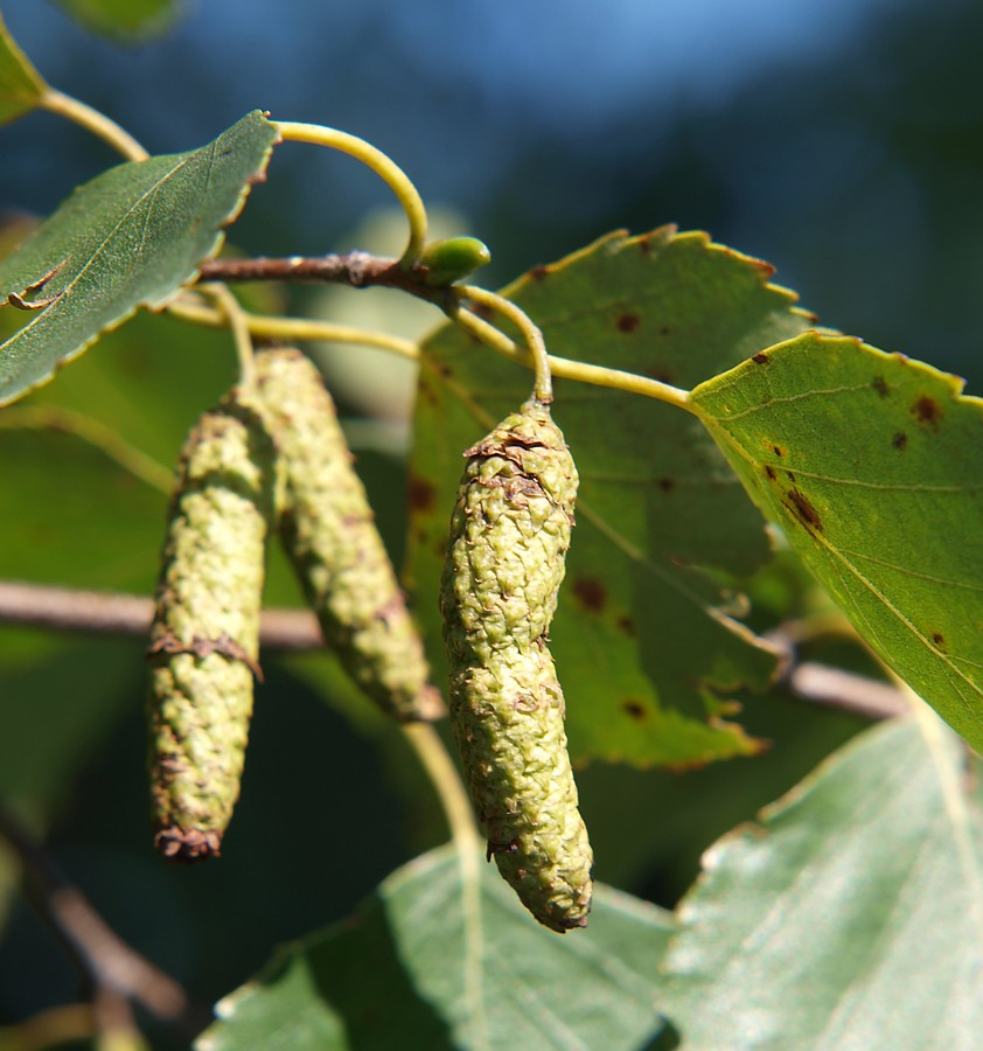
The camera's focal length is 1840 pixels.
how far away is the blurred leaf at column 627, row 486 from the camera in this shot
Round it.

12 centimetres.

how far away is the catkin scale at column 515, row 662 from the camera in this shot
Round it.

10 centimetres.

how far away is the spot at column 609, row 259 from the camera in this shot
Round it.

12 centimetres.

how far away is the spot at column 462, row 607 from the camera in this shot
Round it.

10 centimetres.

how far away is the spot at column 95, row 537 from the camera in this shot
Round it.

16 centimetres.

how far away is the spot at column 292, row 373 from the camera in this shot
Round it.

12 centimetres.

